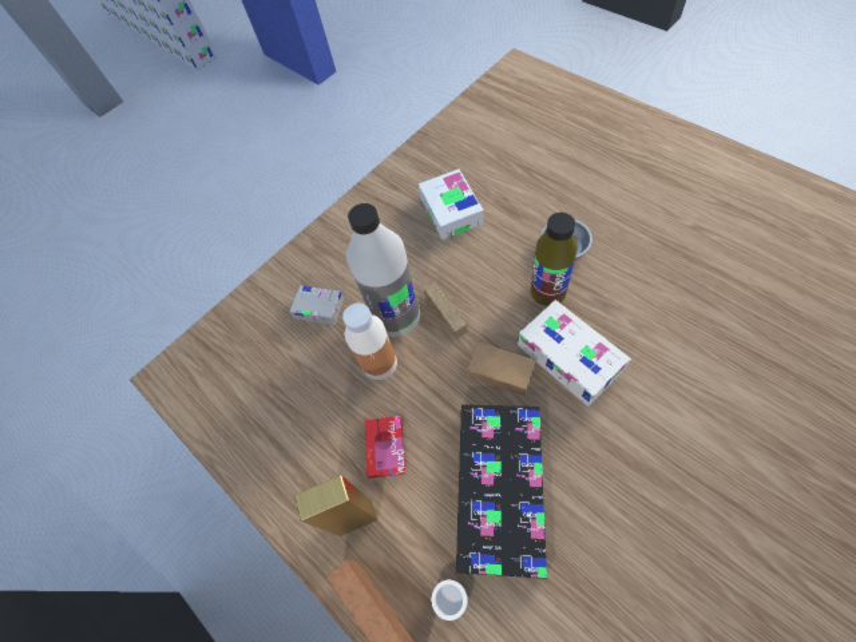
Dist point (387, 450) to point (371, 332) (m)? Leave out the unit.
0.143

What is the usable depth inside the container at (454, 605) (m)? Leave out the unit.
0.015

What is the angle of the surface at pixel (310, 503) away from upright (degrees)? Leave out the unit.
90

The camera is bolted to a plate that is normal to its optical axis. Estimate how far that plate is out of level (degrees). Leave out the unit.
29

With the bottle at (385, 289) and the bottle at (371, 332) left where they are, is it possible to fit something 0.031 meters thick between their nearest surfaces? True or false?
false

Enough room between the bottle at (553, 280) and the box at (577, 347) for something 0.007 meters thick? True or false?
true

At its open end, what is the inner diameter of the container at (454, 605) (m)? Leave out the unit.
0.028

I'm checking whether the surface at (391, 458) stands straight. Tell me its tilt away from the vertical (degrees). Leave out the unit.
90

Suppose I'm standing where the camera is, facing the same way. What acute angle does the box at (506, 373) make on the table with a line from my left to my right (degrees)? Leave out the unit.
23

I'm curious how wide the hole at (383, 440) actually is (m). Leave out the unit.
0.022

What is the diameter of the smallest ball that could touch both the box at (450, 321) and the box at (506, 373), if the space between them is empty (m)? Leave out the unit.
0.026

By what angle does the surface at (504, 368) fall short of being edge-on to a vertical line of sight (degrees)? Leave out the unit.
90

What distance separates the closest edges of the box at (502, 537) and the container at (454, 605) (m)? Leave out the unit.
0.008

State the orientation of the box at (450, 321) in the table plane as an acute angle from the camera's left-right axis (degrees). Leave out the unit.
59

